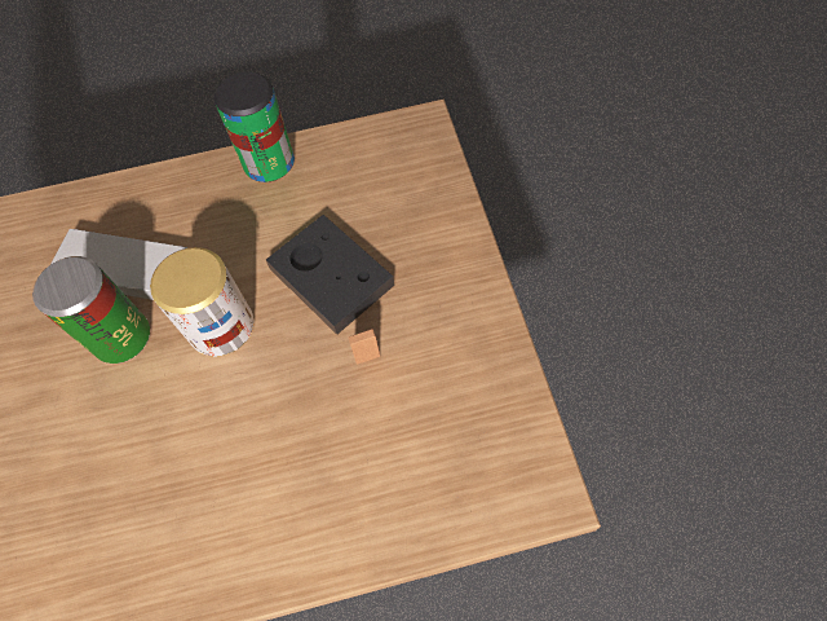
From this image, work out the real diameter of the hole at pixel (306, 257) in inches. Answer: 1.5
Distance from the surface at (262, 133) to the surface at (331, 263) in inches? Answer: 6.6
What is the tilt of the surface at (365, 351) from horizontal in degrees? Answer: 90
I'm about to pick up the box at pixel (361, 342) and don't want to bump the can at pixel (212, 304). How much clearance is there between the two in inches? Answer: 4.6
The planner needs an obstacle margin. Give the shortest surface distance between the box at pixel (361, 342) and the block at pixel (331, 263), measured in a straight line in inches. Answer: 1.3
